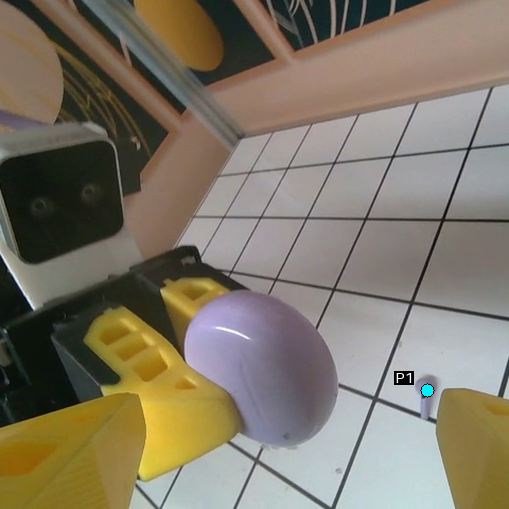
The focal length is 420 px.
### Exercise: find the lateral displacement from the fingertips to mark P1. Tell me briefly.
Around 12.0 cm right.

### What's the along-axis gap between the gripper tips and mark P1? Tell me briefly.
Mark P1: 19.8 cm.

